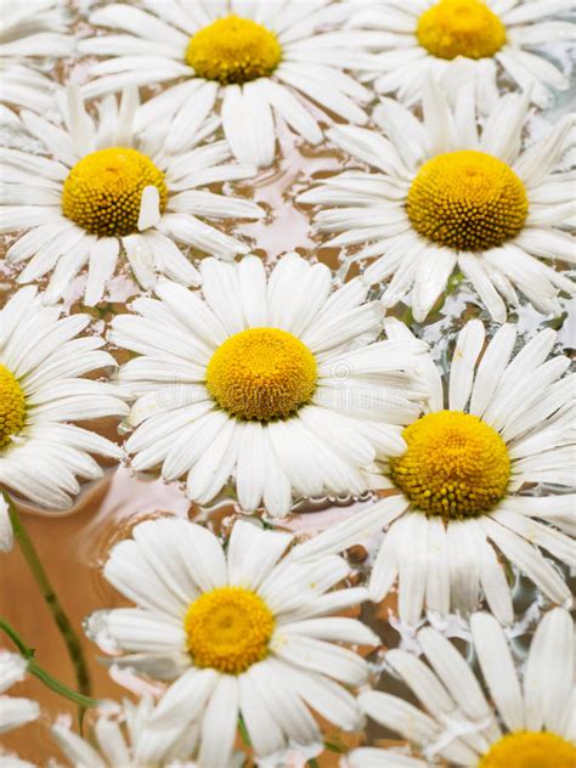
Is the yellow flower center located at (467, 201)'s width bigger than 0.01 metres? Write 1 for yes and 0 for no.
1
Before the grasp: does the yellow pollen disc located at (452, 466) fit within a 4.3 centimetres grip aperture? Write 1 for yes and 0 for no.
1
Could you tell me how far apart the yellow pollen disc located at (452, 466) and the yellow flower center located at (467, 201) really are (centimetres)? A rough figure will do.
Looks like 6 centimetres.
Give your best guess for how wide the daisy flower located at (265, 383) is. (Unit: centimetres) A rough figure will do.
5 centimetres or so.
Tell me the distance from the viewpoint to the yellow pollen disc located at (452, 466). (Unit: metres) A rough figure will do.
Estimated at 0.25 metres.
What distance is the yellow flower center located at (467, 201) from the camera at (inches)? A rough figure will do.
About 11 inches from the camera.
